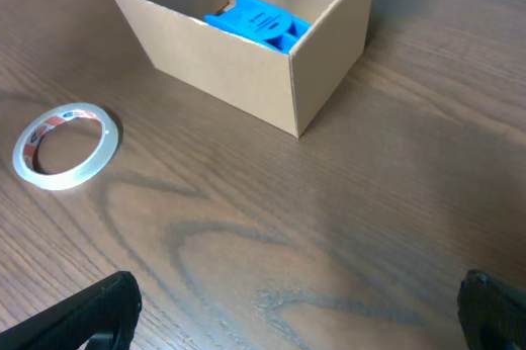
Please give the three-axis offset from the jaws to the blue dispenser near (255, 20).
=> left 4.5 centimeters, up 7.9 centimeters and forward 30.9 centimeters
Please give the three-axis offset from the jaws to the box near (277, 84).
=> left 1.6 centimeters, up 3.1 centimeters and forward 19.4 centimeters
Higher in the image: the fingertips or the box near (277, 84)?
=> the box near (277, 84)
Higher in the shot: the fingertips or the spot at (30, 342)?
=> the fingertips
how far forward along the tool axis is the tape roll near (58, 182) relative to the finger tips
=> around 19.6 centimeters
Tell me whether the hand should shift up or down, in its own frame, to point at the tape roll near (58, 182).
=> down
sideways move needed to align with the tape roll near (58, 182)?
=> left 22.0 centimeters
